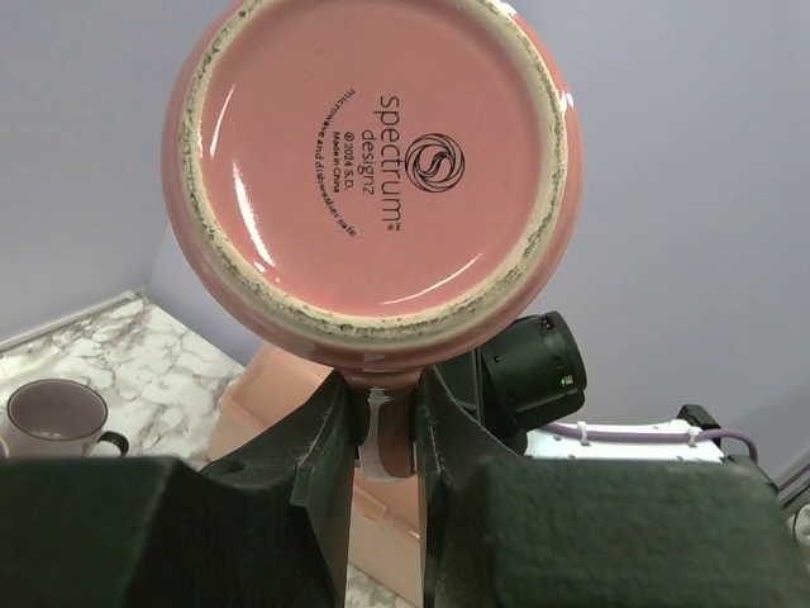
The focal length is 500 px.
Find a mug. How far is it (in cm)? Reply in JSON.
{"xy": [372, 158], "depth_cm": 9.8}
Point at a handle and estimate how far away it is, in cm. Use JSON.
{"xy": [114, 437], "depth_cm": 54.1}
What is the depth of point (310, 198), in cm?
9.7
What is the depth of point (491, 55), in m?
0.10
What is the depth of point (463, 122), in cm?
9.9
